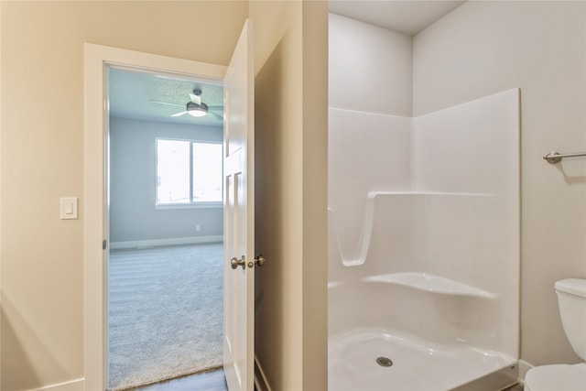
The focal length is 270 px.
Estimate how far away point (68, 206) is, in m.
1.518
